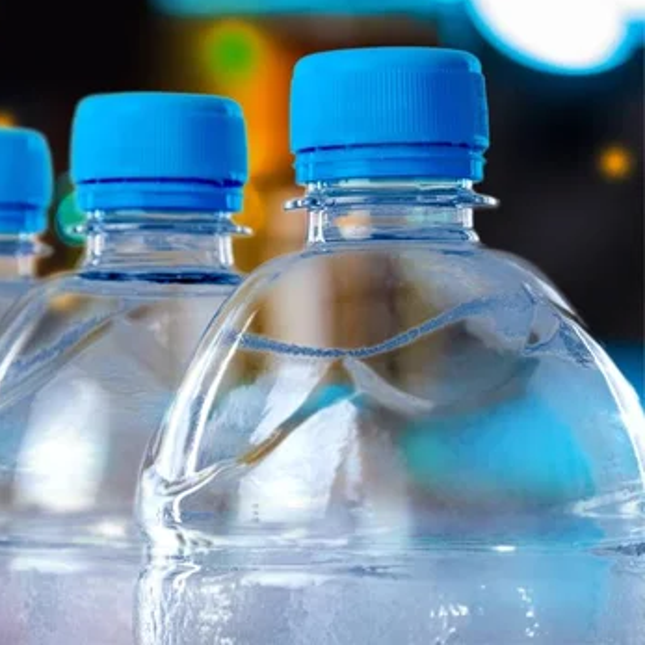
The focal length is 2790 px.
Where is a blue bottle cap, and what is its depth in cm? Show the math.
Pixel: (389, 114)
Edge pixels: (290, 116), (486, 114)
Size in pixels = √((486 - 290)² + (116 - 114)²) = 196 px
True size ≈ 3.0 cm
Distance from the camera = focal length × true size / size in pixels = 2790 × 3.0 / 196 = 42.7 cm
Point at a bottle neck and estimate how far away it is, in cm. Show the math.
Pixel: (391, 210)
Edge pixels: (289, 209), (497, 203)
Size in pixels = √((497 - 289)² + (209 - 203)²) = 208 px
True size ≈ 3.3 cm
Distance from the camera = focal length × true size / size in pixels = 2790 × 3.3 / 208 = 44.3 cm
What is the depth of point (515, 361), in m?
0.44
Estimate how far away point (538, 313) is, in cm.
44.3
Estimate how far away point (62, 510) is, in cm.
45.9
